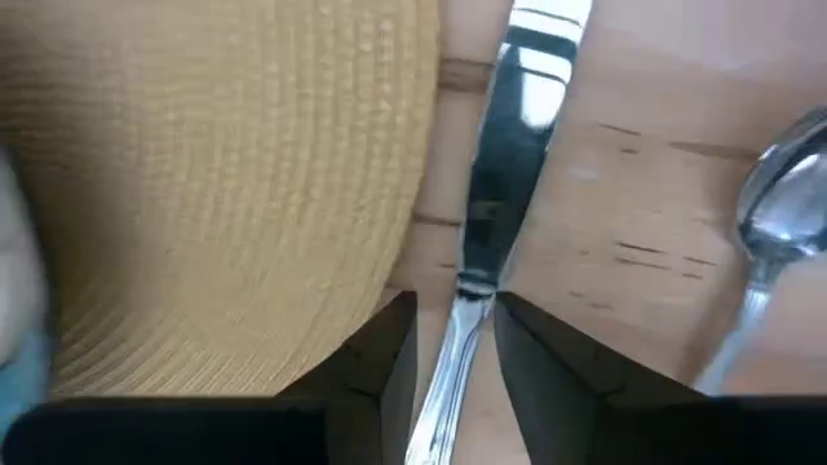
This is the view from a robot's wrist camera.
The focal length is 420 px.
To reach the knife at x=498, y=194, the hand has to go right.
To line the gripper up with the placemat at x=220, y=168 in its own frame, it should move 2.7 inches left and 1.2 inches up.
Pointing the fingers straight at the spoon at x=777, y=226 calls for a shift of 3.4 inches right and 0.8 inches up.
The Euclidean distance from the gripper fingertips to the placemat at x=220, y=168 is 3.1 inches.
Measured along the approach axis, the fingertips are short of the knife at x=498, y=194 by 0.6 inches.
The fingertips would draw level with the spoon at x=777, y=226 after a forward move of 0.3 inches.
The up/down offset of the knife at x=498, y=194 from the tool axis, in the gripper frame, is 1.0 inches up.
